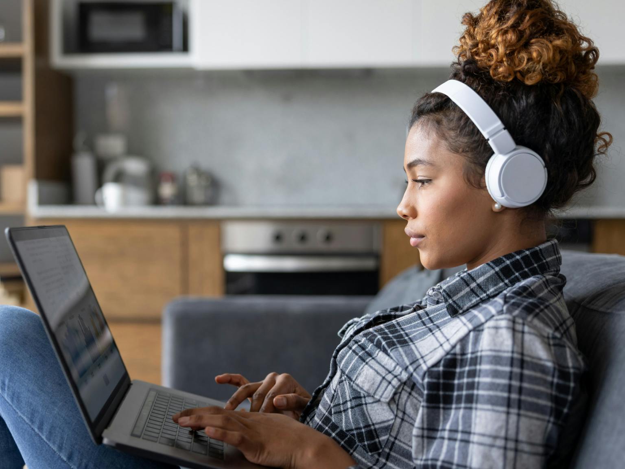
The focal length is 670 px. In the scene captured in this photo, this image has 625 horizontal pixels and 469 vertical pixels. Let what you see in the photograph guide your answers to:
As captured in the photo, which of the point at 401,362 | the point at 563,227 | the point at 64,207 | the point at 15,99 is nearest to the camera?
the point at 401,362

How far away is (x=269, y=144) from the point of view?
3.32 meters

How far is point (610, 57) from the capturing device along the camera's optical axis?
284cm

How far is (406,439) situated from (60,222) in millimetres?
2169

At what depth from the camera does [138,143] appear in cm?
333

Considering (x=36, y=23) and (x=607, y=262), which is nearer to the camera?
(x=607, y=262)

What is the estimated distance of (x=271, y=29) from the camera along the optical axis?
284cm

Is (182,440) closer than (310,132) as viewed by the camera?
Yes

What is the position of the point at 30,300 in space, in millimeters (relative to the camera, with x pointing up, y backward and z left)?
(-282, -2815, 1204)

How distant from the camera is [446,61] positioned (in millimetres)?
2854

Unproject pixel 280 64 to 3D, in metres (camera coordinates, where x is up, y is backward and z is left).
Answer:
(0.73, -2.88, 0.14)

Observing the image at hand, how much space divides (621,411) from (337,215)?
6.53ft

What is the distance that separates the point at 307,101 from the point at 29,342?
2.55 metres

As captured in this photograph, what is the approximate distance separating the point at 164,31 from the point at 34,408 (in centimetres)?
238

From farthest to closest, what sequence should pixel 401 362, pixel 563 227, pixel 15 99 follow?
pixel 15 99
pixel 563 227
pixel 401 362

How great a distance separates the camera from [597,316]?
85 cm

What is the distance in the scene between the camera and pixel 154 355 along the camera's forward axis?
2.70 metres

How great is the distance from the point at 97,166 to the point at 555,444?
9.64 feet

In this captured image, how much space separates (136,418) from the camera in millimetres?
846

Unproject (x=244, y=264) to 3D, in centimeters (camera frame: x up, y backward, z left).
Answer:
(-12, -268, 27)

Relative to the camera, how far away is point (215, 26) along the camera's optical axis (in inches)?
112

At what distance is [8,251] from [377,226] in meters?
1.86
